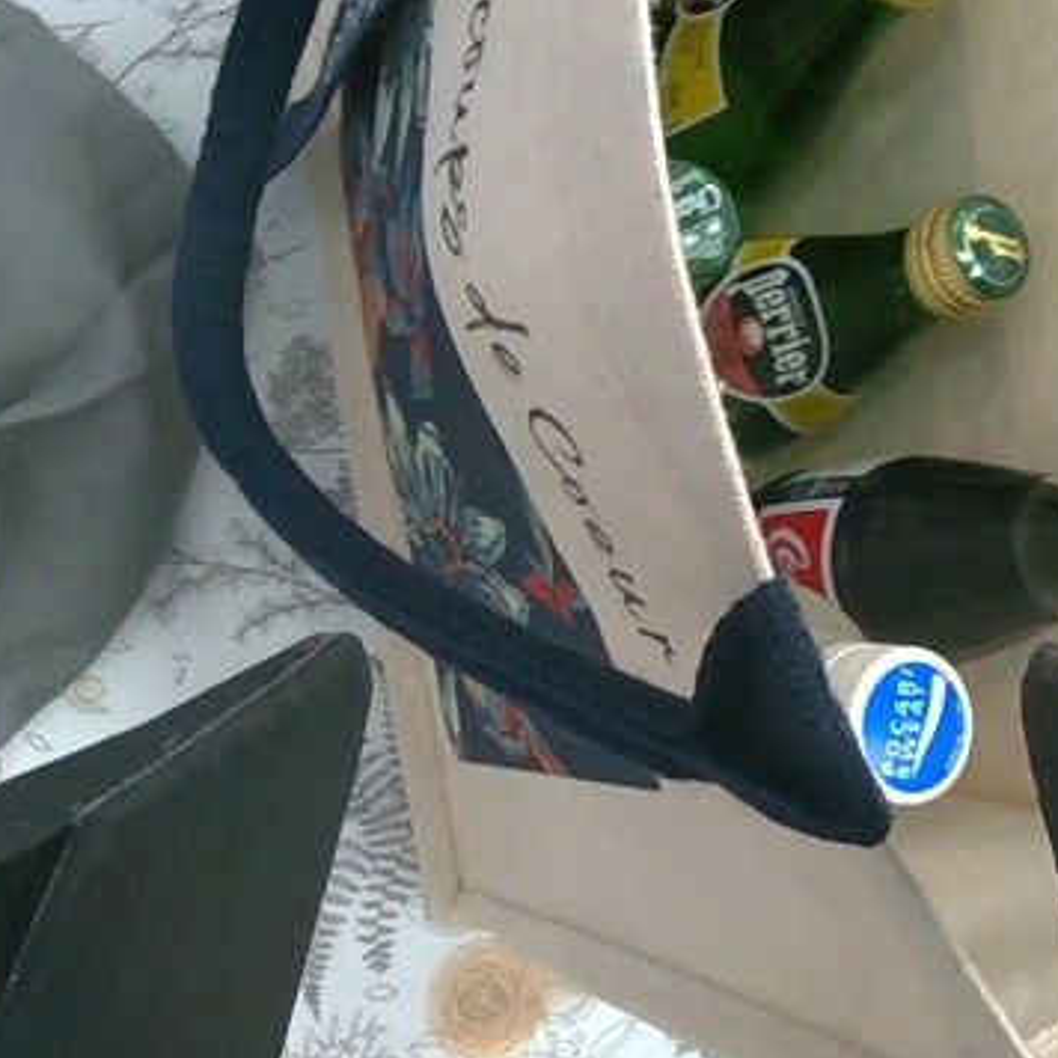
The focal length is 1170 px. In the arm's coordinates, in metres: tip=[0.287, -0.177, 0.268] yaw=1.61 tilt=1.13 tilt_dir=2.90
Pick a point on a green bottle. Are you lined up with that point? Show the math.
Green bottle: pixel (762, 54)
Going straight down, the gripper lands at: (685, 668)
Gap right in the image: about 0.084 m
Gap up in the image: about 0.170 m
Image right, in the arm's axes = (cos(yaw), sin(yaw)) = (cos(1.61), sin(1.61)) = (-0.039, 0.999)
Image up, in the arm's axes = (-sin(yaw), cos(yaw)) = (-0.999, -0.039)
Move = gap right * image right + gap up * image up = 0.084 * (-0.039, 0.999) + 0.170 * (-0.999, -0.039) = (-0.173, 0.077) m
New position = tip + move = (0.287, -0.177) + (-0.173, 0.077) = (0.114, -0.100) m
Length of the move = sqrt((-0.173)^2 + 0.077^2) = 0.189 m
Lined up (within 0.02 m)? 0.189 >= 0.02, so no
